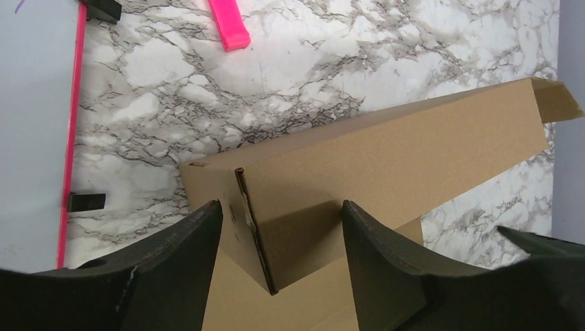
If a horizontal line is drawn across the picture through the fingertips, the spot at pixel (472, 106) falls above it.
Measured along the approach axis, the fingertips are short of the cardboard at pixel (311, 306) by 2.6 centimeters.
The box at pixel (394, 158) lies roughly 6.9 centimeters from the fingertips.
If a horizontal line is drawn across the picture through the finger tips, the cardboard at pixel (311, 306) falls below it.
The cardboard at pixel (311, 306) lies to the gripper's right.
